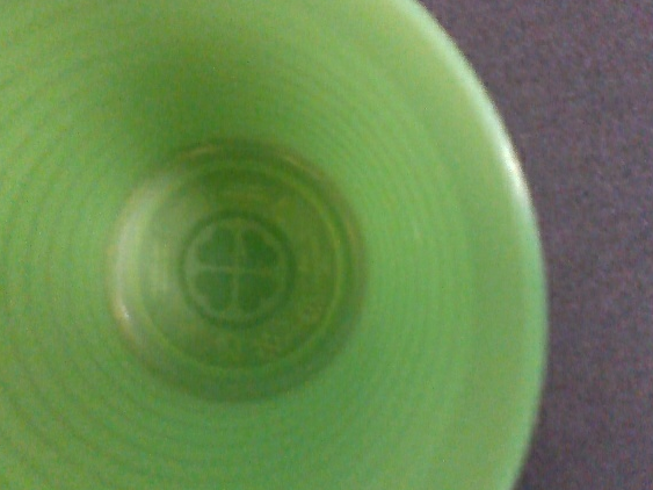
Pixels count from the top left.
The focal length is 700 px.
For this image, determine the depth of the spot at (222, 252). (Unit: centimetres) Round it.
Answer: approx. 15 centimetres
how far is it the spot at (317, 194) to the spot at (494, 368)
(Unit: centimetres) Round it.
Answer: approx. 8 centimetres
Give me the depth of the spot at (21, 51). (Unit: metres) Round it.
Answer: approx. 0.09 metres
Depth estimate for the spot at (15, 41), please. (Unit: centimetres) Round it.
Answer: approx. 8 centimetres
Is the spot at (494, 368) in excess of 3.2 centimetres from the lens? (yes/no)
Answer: yes
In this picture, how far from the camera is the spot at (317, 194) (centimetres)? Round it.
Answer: approx. 14 centimetres
